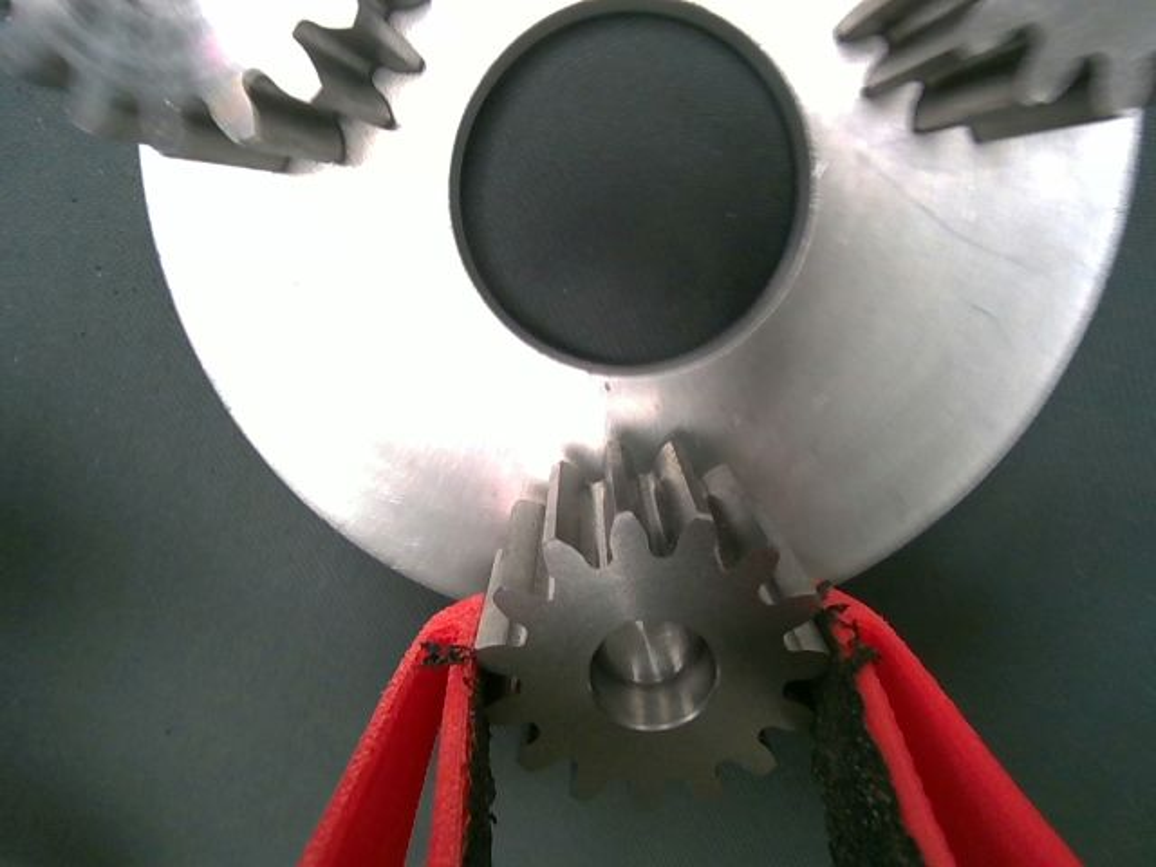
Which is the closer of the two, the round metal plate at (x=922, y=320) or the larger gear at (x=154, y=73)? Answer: larger gear
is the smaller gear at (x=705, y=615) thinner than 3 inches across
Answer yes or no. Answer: yes
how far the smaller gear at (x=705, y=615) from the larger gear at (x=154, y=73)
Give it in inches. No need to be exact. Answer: 3
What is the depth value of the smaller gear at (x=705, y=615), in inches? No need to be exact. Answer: 3
